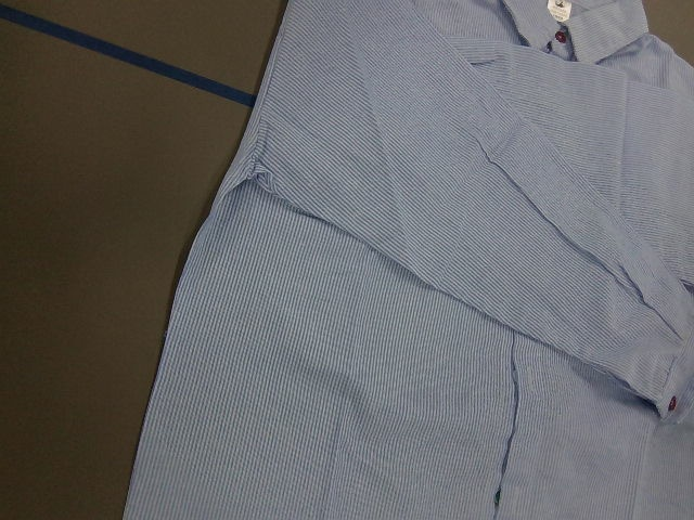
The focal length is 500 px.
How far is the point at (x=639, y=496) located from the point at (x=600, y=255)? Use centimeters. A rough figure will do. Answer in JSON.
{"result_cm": 20}
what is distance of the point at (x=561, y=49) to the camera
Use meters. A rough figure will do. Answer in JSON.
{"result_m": 0.48}
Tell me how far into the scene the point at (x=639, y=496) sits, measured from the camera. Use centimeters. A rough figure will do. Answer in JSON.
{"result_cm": 41}
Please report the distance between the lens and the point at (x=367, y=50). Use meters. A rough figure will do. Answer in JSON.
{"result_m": 0.41}
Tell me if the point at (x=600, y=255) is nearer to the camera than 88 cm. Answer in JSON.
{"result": true}
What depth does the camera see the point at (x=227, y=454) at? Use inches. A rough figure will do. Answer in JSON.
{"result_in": 13}
